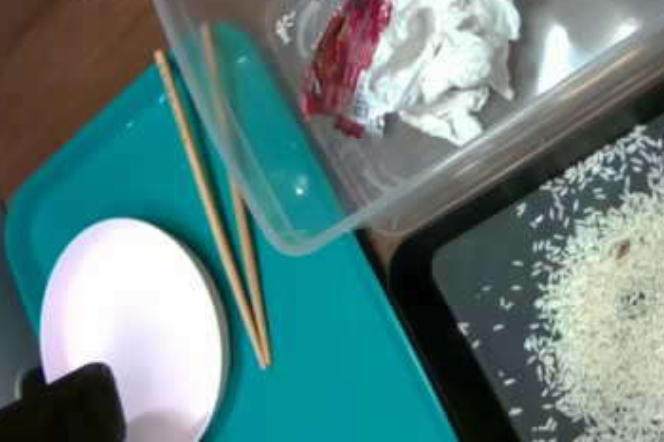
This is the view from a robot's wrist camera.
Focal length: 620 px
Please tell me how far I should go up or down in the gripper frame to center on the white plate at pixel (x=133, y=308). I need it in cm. down 22.1 centimeters
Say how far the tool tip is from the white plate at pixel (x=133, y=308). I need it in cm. 44.3 centimeters
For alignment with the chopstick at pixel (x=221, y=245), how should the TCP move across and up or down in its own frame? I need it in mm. left 136 millimeters, down 154 millimeters
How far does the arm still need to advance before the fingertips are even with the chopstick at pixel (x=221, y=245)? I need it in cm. 29.9 centimeters
